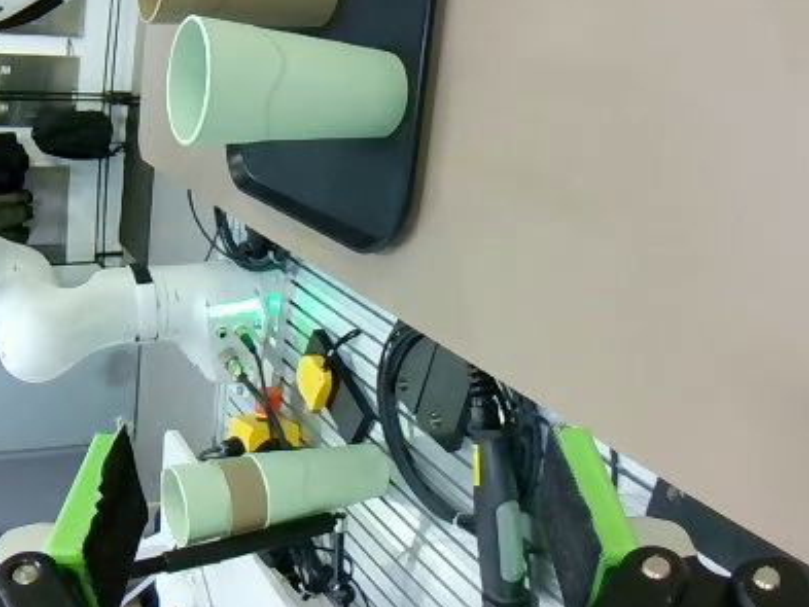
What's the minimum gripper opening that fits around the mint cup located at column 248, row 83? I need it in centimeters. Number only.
7.1
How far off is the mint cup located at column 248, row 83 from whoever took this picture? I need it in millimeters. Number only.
460
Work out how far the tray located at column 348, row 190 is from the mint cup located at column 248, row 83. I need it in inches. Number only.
6.9
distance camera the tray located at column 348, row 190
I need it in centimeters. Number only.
61.0
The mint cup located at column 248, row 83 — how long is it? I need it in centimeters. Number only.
17.3
